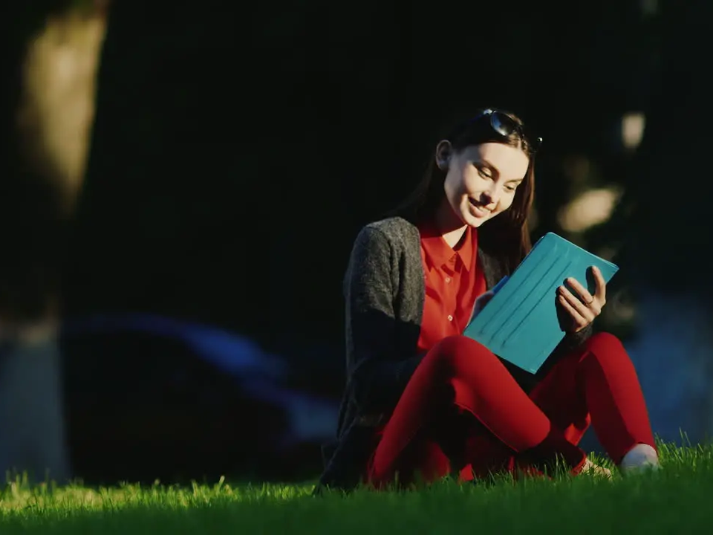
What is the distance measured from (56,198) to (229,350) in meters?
9.28

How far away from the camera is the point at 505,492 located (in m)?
9.51

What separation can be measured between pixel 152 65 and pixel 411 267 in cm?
1556

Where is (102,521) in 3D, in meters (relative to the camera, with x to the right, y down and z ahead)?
(-0.83, 0.83, 10.00)

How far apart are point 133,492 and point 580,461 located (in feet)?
13.3

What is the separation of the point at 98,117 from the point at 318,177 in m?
2.72

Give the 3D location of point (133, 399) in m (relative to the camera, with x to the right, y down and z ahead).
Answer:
(-2.16, 1.28, 29.46)

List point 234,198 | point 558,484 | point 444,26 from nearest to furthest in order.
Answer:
point 558,484
point 444,26
point 234,198

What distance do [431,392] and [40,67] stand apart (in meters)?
10.7

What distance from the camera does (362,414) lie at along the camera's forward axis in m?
10.3

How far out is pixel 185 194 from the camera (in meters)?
30.6

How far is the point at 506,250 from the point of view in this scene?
11076mm

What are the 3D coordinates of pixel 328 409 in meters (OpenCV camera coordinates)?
(-0.25, 1.26, 27.06)

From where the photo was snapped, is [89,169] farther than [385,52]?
Yes

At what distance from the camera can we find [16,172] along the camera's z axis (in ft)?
65.6

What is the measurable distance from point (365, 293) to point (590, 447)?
8388 millimetres

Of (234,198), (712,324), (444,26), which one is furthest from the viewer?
(234,198)

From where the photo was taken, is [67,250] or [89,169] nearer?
[67,250]

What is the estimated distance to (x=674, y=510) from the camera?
27.3 feet

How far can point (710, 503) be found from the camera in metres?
8.46

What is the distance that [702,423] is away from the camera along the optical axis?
64.7 ft

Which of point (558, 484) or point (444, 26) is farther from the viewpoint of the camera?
point (444, 26)

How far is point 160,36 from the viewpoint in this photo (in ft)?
82.4
